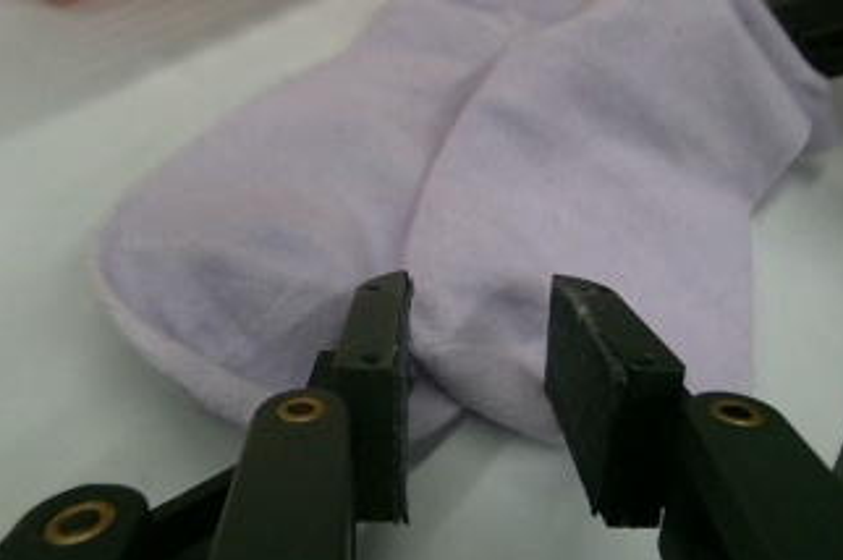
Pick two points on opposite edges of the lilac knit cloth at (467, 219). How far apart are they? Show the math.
Real size ≈ 15.1 cm
Edges: (113, 219), (747, 219)
Size in pixels = 747 - 113 = 634 px
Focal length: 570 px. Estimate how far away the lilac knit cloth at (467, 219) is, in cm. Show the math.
Distance = focal length × real size / size in pixels = 570 × 15.1 / 634 = 13.6 cm
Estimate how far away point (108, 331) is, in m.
0.110
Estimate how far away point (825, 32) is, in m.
0.149
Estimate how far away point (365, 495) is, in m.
0.073
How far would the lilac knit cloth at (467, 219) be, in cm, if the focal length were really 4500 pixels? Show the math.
Distance = focal length × real size / size in pixels = 4500 × 15.1 / 634 = 107.2 cm
